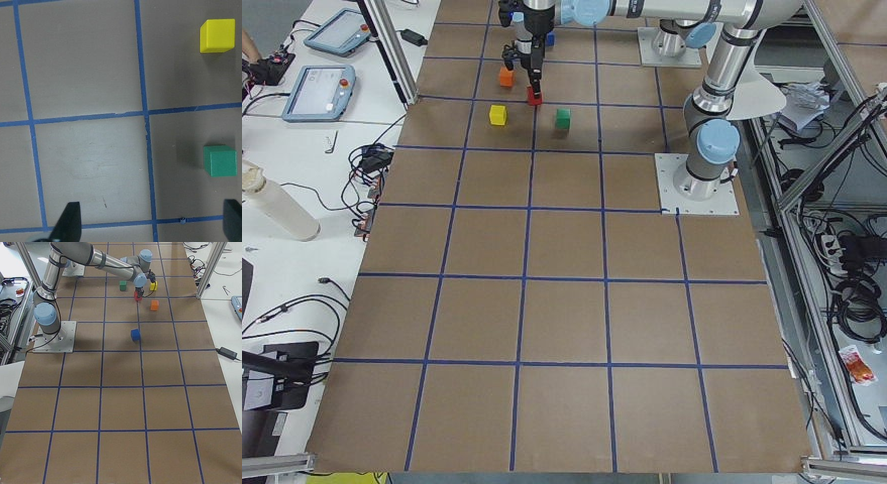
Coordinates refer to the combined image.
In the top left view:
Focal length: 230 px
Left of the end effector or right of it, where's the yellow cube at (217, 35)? right
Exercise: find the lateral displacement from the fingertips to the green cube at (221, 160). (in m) right: 0.157 meters
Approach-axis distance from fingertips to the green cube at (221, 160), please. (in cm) around 28.0 centimeters
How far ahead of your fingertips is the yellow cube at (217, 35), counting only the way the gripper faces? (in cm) around 27.4 centimeters
